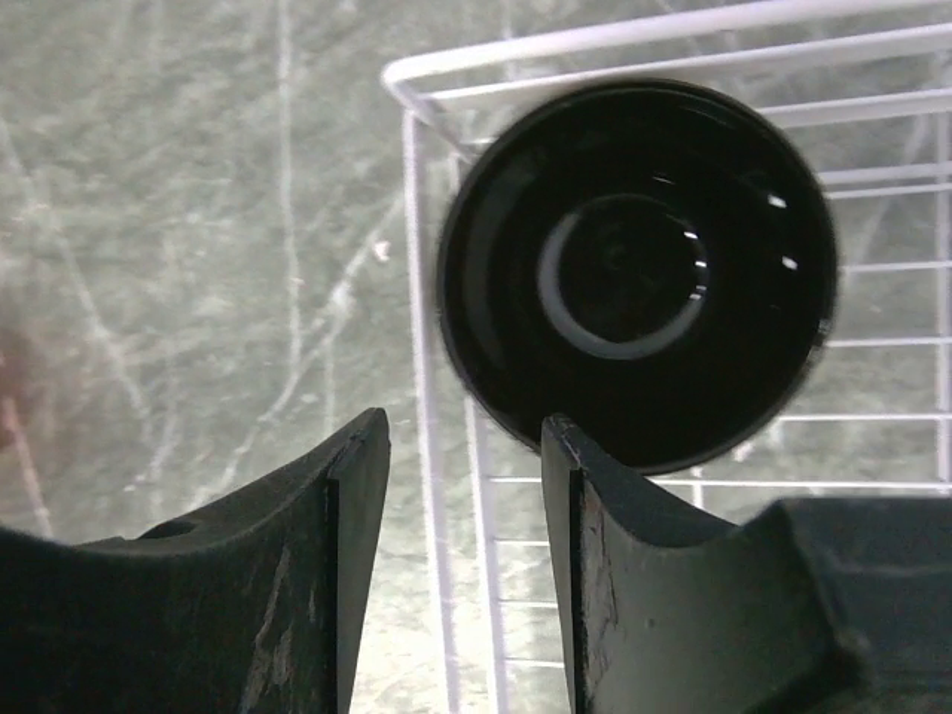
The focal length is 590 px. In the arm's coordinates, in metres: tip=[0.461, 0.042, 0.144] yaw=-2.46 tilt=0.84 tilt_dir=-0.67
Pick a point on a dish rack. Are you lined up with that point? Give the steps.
Dish rack: at (801, 60)
Spot straight below the gripper: (503, 399)
Offset right in the picture ≈ 0.083 m
Offset up in the picture ≈ 0.098 m
Picture right, in the arm's axes = (cos(yaw), sin(yaw)) = (cos(-2.46), sin(-2.46)) = (-0.777, -0.630)
Picture up, in the arm's axes = (-sin(yaw), cos(yaw)) = (0.630, -0.777)
Move = offset right * picture right + offset up * picture up = 0.083 * (-0.777, -0.630) + 0.098 * (0.630, -0.777) = (-0.003, -0.128) m
Target = tip + move = (0.461, 0.042) + (-0.003, -0.128) = (0.458, -0.086) m
Length of the move = sqrt((-0.003)^2 + (-0.128)^2) = 0.128 m
Lined up (within 0.02 m)? 0.128 >= 0.02, so no
